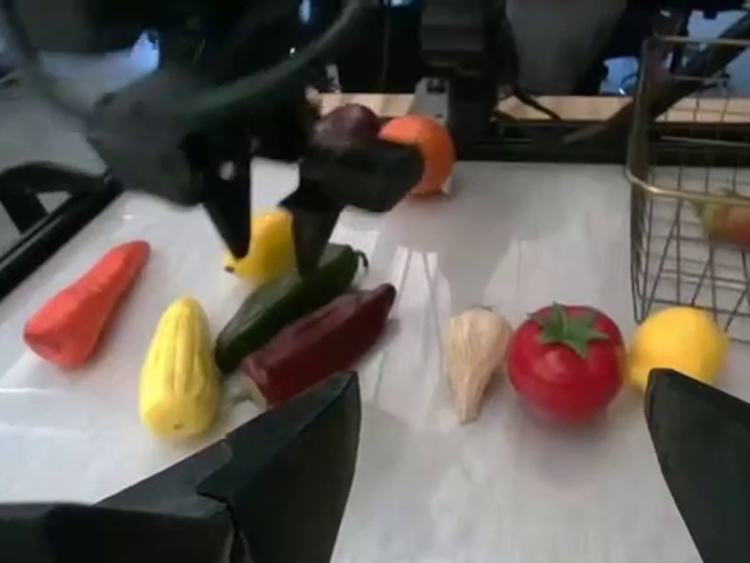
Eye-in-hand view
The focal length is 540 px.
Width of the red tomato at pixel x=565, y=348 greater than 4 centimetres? yes
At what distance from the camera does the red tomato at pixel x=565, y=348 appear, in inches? Looks like 11.4 inches.
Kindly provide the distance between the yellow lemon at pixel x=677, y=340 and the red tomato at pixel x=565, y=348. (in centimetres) Approximately 7.4 centimetres.
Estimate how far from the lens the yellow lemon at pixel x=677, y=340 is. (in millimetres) Somewhere near 313 millimetres.
